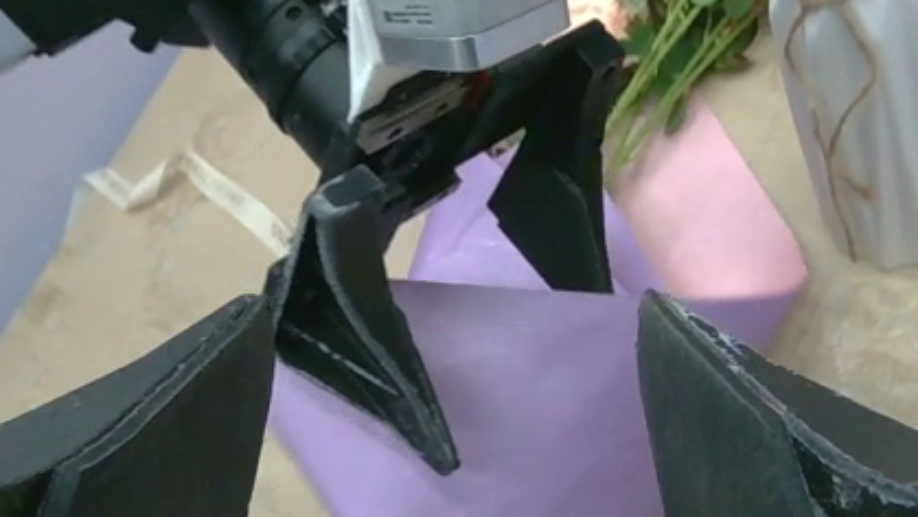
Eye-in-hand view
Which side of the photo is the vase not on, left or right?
Left.
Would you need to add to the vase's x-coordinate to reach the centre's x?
No.
